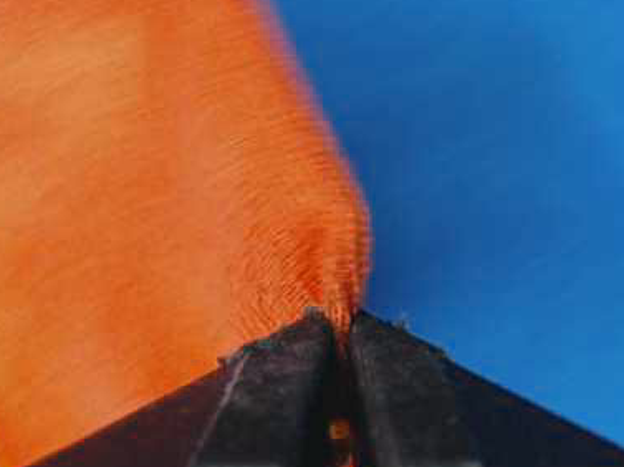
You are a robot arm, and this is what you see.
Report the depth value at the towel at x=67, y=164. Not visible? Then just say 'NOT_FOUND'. approx. 10.1 in
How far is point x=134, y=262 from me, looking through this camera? approx. 10.0 in
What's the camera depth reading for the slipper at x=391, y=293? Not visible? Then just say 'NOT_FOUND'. NOT_FOUND
